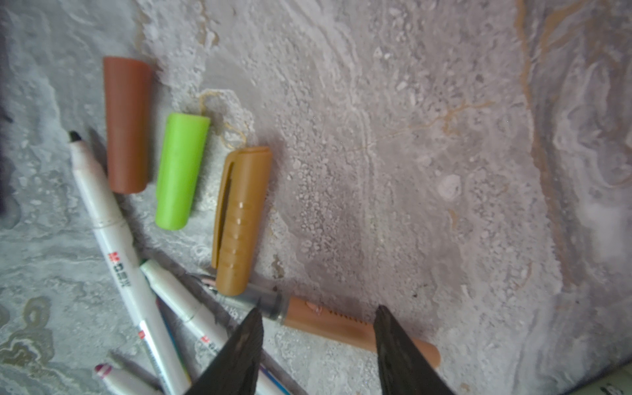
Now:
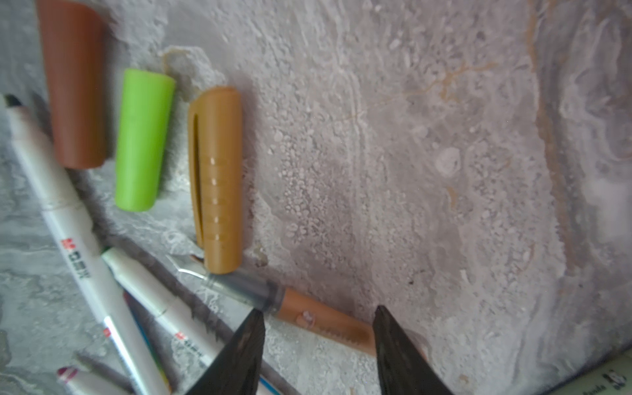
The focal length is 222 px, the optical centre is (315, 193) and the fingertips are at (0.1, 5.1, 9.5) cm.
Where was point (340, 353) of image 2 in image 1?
[348, 359]
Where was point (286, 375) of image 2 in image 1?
[298, 377]
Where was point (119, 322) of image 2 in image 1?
[152, 326]
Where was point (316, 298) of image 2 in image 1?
[326, 308]
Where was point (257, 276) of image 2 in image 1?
[270, 290]
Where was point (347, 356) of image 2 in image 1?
[354, 362]
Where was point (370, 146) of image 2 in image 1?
[378, 173]
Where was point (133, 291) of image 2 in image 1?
[166, 299]
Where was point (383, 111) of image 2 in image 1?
[391, 142]
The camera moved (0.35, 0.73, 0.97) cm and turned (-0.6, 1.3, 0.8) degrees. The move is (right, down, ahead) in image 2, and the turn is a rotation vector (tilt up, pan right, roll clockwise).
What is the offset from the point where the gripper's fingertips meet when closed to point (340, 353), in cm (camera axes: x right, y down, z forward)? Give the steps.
Same point in image 1: (348, 359)
Lens distortion: small
Without the rotation = (348, 359) rotated by (0.6, -1.3, -0.8) degrees = (345, 354)
Parallax in x = 345 − 340 = 5 px, too small to triangulate
Estimated depth ≈ 11.2 cm
Right of the camera ≈ 1.2 cm
Down from the camera ≈ 7.5 cm
Offset = (right, down, depth) − fingertips = (1.2, 7.5, 11.2) − (0.1, 5.1, 9.5) = (1.1, 2.4, 1.7) cm
Is that point where the fingertips would close? no
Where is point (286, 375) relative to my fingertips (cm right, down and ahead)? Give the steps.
Same point in image 1: (298, 377)
Lens distortion: small, but non-square pixels can throw off triangulation
Estimated depth ≈ 11.4 cm
Right of the camera ≈ -1.5 cm
Down from the camera ≈ 8.7 cm
Offset = (right, down, depth) − fingertips = (-1.5, 8.7, 11.4) − (0.1, 5.1, 9.5) = (-1.6, 3.6, 1.9) cm
Is that point where the fingertips would close? no
